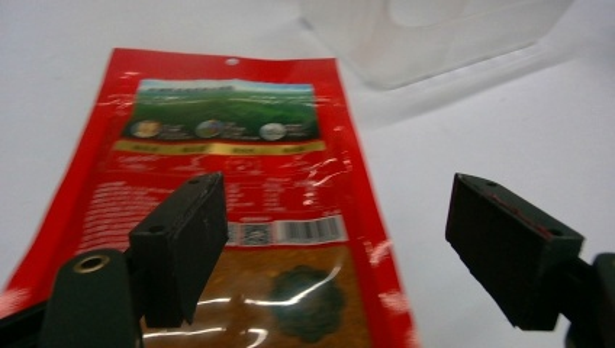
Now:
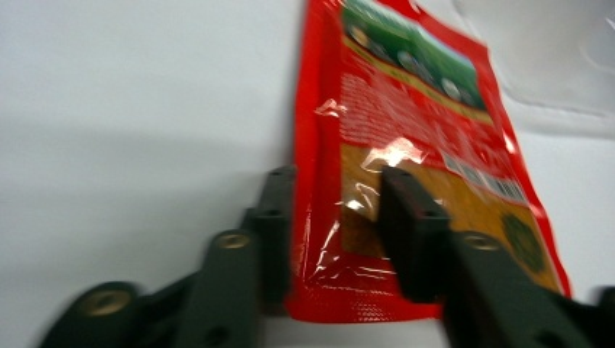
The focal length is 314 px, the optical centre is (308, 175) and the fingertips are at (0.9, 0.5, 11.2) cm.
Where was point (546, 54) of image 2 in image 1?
[374, 36]
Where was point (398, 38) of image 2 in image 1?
[202, 106]
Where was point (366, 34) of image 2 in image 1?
[158, 121]
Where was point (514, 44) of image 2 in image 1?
[350, 37]
